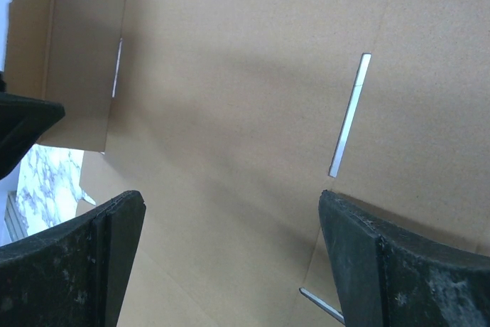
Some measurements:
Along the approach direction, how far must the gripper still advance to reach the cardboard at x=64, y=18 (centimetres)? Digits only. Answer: 19.6
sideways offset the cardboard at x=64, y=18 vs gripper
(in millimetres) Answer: left 155
